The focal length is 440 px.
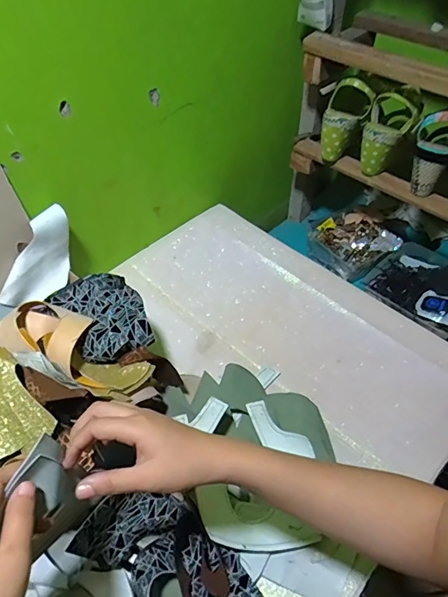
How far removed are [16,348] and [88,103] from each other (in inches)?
13.38

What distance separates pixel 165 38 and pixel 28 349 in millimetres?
475

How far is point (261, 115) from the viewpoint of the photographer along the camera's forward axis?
0.90 m

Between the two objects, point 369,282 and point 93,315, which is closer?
point 93,315

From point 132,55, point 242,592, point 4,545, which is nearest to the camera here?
point 4,545

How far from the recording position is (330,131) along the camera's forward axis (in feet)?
2.59

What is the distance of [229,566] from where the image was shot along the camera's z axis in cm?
47.7

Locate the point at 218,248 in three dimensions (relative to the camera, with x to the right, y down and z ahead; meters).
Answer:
(-0.010, -0.095, 0.835)

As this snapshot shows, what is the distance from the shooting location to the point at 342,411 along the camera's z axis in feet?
2.04

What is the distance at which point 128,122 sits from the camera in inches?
25.88

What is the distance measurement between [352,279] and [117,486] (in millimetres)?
708

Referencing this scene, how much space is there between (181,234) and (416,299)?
0.47 meters

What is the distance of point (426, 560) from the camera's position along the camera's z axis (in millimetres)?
342

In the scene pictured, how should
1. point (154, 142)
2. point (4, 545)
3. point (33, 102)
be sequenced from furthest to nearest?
point (154, 142), point (33, 102), point (4, 545)

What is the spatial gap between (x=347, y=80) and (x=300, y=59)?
0.419 ft

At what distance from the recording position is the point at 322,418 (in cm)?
61.3

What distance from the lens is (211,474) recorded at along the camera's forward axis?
1.144 ft

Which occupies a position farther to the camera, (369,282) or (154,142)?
(369,282)

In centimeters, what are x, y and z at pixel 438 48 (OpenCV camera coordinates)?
(37.0, -43.2, 75.4)

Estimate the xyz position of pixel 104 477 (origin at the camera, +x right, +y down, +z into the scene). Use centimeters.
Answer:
(-9.2, 13.8, 33.5)

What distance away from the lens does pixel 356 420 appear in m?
0.61

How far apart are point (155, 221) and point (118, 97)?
24.7 cm
